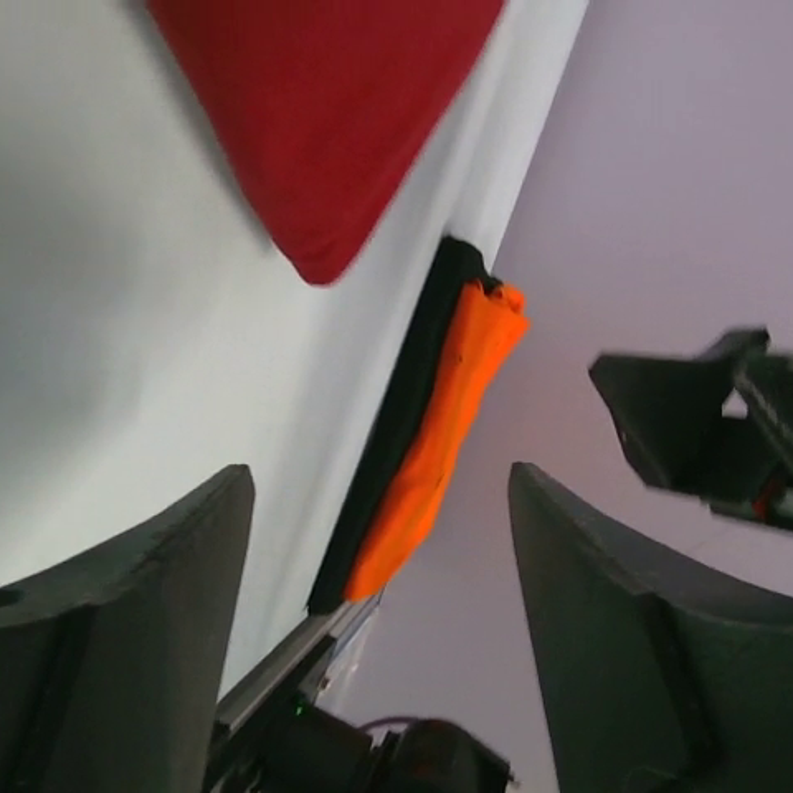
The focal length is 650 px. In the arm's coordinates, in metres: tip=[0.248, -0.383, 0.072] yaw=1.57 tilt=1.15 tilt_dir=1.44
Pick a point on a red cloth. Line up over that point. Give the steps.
Red cloth: pixel (324, 94)
Spot straight below the gripper: (148, 379)
Gap right in the picture ≈ 0.068 m
Gap up in the picture ≈ 0.043 m
Picture right, in the arm's axes = (cos(yaw), sin(yaw)) = (cos(1.57), sin(1.57)) = (0.001, 1.000)
Picture up, in the arm's axes = (-sin(yaw), cos(yaw)) = (-1.000, 0.001)
Move = gap right × picture right + gap up × picture up = 0.068 × (0.001, 1.000) + 0.043 × (-1.000, 0.001) = (-0.043, 0.068) m
Goal = tip + move = (0.248, -0.383) + (-0.043, 0.068) = (0.205, -0.315) m
Length of the move = √((-0.043)² + 0.068²) = 0.080 m
Lined up to begin with (within 0.02 m)? 0.080 ≥ 0.02, so no
